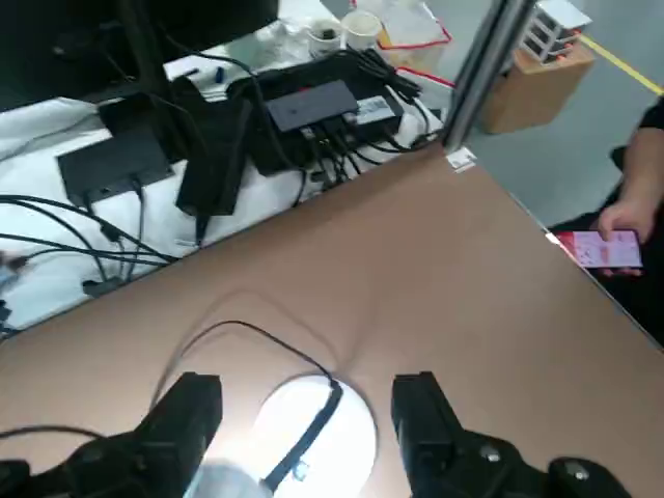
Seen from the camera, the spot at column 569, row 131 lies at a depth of 199 centimetres.
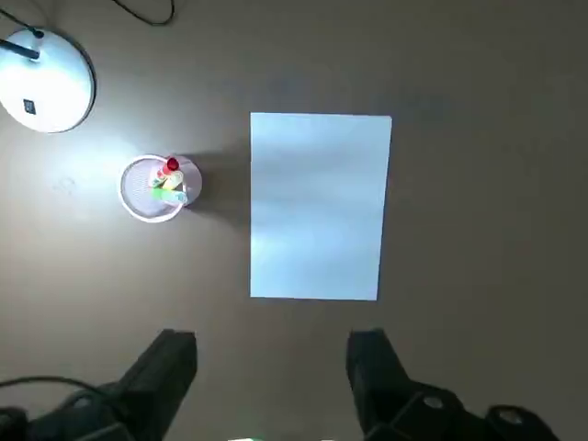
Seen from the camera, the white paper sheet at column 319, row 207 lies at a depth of 56 centimetres.
